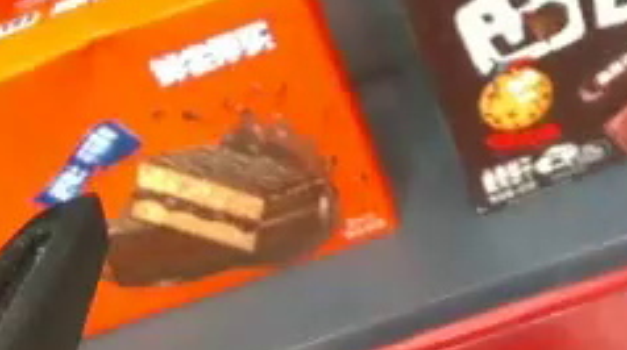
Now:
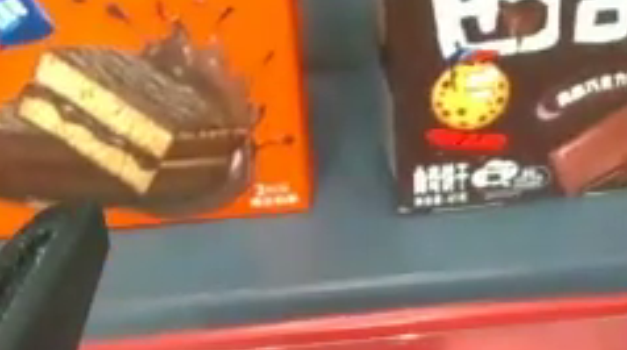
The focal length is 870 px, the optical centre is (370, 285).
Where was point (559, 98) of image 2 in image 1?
[599, 79]
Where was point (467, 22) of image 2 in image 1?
[496, 39]
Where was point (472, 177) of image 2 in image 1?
[537, 166]
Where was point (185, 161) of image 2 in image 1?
[280, 217]
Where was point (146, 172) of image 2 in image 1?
[249, 234]
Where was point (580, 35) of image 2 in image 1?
[604, 20]
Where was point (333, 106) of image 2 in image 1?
[396, 116]
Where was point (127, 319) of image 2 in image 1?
out of view
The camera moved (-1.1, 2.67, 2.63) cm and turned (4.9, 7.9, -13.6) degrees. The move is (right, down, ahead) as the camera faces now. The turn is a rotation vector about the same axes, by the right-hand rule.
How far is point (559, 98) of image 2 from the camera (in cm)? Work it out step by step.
Match in image 1: (599, 79)
Lens distortion: small
Corrected for the turn = (599, 79) rotated by (-4.9, -7.9, 13.6) degrees = (504, 203)
Parallax in y = 203 - 98 = 105 px
Pixels from centre = 203 - 285 = -82 px
Depth = (focal length × move down - pixels from centre × move ahead) / parallax = (870 × 2.67 - (-82) × 2.63) / 105 = (2322.9 - (-215.66)) / 105 = 2538.56 / 105 = 24.2 cm
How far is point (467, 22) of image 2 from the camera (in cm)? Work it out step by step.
Match in image 1: (496, 39)
Lens distortion: small
Corrected for the turn = (496, 39) rotated by (-4.9, -7.9, 13.6) degrees = (419, 141)
Parallax in y = 141 - 22 = 119 px
Pixels from centre = 141 - 285 = -144 px
Depth = (focal length × move down - pixels from centre × move ahead) / parallax = (870 × 2.67 - (-144) × 2.63) / 119 = (2322.9 - (-378.72)) / 119 = 2701.62 / 119 = 22.7 cm
